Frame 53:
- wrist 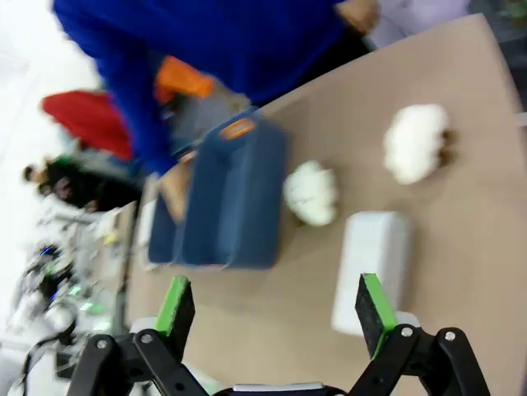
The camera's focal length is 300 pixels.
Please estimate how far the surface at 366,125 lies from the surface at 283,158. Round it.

I get 16 centimeters.

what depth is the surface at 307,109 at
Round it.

53 centimeters from the camera.

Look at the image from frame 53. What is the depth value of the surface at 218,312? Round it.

58 centimeters.

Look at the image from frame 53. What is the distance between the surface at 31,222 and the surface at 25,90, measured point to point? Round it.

Around 175 centimeters, point to point.

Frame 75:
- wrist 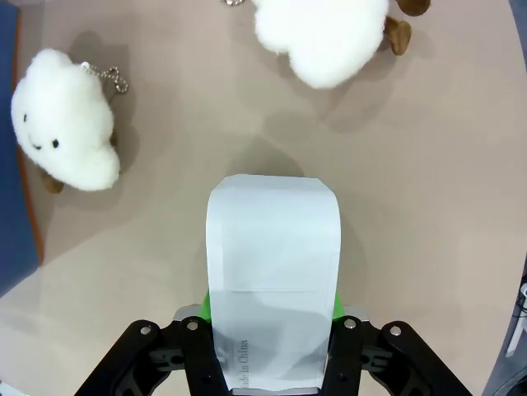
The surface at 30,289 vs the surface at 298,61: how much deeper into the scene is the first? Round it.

by 10 centimeters

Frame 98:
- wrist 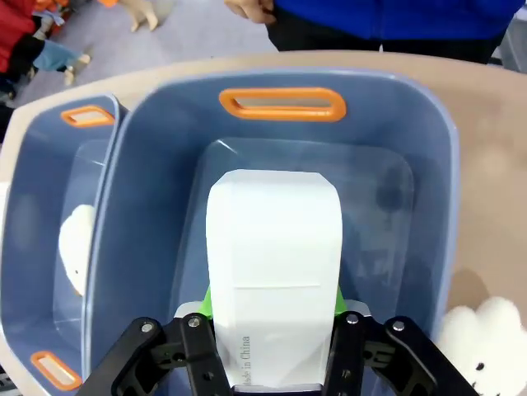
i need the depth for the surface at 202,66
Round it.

The depth is 30 centimeters.

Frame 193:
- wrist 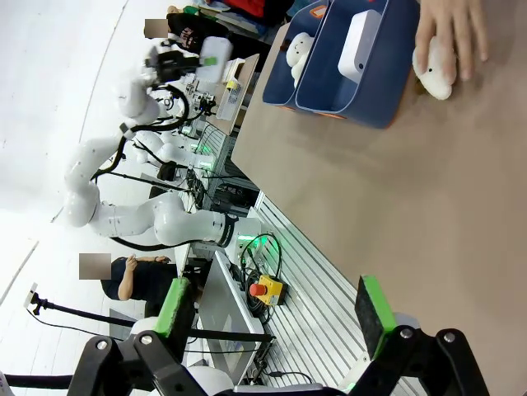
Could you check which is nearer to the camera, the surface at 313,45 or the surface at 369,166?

Going with the surface at 369,166.

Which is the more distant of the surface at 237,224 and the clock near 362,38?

The more distant is the surface at 237,224.

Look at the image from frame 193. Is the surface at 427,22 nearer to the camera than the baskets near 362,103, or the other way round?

The surface at 427,22 is in front.

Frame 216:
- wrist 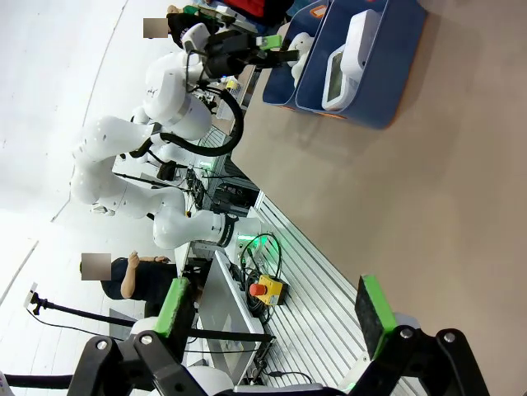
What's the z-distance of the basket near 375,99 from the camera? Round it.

Maybe 42 centimeters.

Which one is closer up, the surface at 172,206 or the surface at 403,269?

the surface at 403,269

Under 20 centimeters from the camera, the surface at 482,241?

no

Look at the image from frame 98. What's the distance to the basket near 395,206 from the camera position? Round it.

About 20 centimeters.

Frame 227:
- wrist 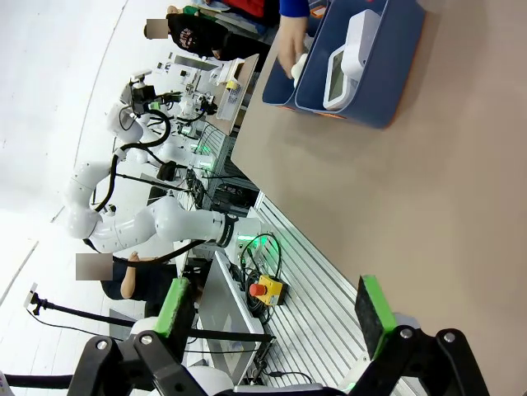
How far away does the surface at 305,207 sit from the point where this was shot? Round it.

Its depth is about 63 centimeters.

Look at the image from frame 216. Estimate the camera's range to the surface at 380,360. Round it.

Close to 8 centimeters.

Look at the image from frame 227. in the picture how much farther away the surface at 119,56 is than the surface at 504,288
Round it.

I'd say 312 centimeters.

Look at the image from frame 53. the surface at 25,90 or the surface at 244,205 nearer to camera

The surface at 244,205 is closer.

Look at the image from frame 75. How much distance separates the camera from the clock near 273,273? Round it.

Roughly 10 centimeters.

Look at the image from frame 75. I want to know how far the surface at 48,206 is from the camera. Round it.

20 centimeters from the camera.

